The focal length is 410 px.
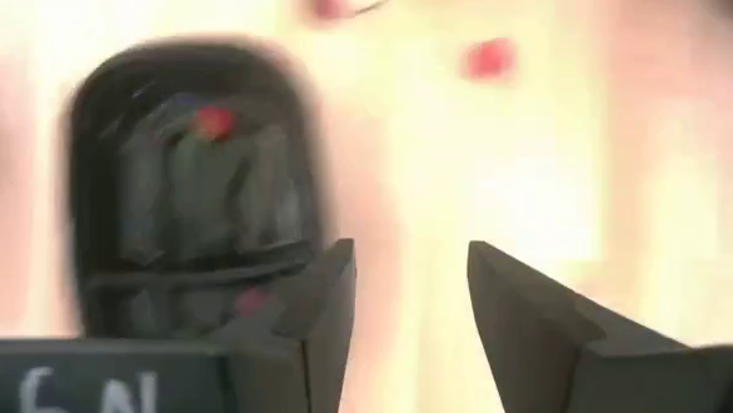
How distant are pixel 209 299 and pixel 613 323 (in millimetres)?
247

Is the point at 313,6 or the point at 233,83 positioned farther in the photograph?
the point at 313,6

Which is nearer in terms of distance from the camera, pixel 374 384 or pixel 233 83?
pixel 233 83

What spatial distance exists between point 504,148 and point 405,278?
124 mm

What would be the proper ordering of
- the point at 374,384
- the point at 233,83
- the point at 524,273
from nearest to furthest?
the point at 524,273, the point at 233,83, the point at 374,384

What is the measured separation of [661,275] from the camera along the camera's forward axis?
12.26 inches

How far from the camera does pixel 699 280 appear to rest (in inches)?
12.33

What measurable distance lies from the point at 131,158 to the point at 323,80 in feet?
0.472

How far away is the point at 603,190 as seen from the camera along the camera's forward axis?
0.310 meters

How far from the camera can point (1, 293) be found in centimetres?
28.5

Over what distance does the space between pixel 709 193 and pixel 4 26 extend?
543 mm

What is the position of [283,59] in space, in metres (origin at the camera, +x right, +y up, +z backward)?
(-0.061, 0.108, -0.298)

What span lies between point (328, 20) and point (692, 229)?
32.8 cm

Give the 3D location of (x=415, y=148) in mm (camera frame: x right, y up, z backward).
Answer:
(37, 44, -303)

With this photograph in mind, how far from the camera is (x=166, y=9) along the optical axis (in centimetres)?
29.4

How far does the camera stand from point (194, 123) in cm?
28.4

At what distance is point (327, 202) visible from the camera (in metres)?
0.299

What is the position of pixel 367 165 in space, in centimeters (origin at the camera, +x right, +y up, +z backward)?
(0.1, 3.0, -30.1)

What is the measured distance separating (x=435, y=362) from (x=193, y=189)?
8.53 inches

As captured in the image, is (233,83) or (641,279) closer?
(233,83)

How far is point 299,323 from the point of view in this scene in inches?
2.58

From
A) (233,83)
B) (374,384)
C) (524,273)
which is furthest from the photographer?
(374,384)

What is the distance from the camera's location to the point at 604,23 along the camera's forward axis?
312 millimetres
